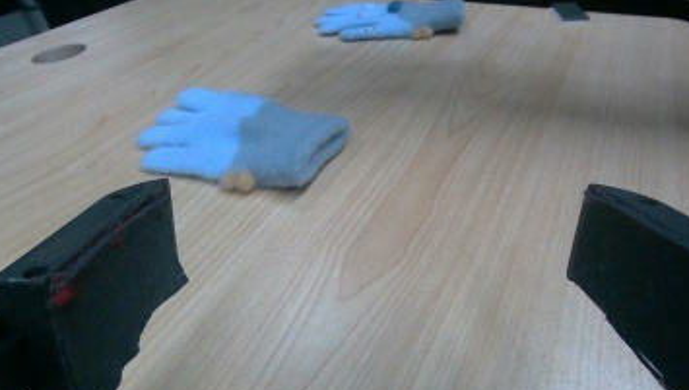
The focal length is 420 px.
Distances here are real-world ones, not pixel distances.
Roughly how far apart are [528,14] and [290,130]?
0.293 metres

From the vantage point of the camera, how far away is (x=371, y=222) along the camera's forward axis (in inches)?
7.62

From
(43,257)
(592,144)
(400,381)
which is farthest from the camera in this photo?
(592,144)

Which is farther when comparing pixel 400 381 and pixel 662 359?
pixel 400 381

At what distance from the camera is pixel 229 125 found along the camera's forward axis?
0.796 feet

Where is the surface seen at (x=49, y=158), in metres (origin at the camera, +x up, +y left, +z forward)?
(0.023, 0.183, 0.254)

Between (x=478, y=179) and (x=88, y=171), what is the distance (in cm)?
21.7

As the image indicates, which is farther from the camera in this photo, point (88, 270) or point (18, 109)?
point (18, 109)

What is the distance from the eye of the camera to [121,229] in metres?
0.074

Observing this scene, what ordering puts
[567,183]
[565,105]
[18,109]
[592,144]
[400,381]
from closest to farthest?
[400,381] → [567,183] → [592,144] → [565,105] → [18,109]

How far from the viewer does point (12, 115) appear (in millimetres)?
303

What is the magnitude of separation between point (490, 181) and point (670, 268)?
0.471 ft

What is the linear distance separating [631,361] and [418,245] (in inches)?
3.21

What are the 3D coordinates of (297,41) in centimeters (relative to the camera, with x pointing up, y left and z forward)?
(13.9, 4.2, 37.7)

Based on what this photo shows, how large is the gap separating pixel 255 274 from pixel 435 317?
0.241ft

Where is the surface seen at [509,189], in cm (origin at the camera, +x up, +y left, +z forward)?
(0.3, -8.0, 20.6)

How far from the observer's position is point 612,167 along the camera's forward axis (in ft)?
0.699

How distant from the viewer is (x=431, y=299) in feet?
0.526

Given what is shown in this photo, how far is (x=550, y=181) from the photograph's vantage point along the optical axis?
0.208 meters

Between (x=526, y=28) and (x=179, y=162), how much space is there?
31.0cm

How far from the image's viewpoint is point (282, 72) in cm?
32.5

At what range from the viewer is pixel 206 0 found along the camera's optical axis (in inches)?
19.96

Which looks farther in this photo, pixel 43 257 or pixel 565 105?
pixel 565 105
